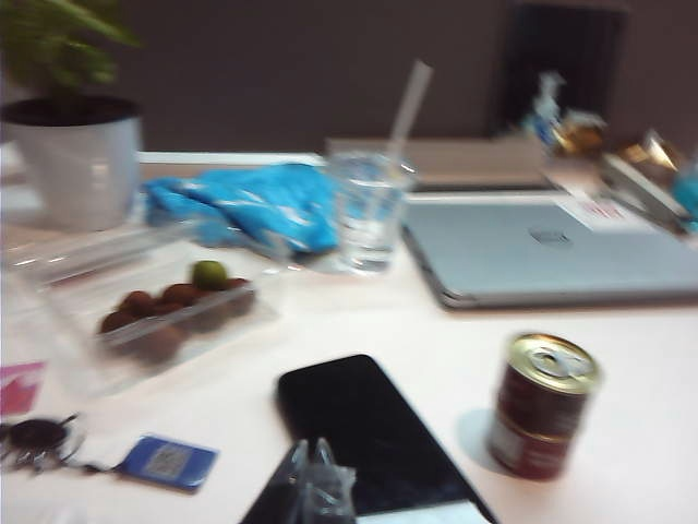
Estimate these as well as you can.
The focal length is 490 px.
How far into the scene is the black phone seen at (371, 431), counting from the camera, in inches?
12.4in.
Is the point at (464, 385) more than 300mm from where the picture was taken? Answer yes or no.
Yes.
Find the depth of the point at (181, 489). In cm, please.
27.8cm.
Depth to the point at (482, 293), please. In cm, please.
45.5cm.
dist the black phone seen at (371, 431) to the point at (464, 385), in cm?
9.3cm.
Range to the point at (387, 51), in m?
0.744m.
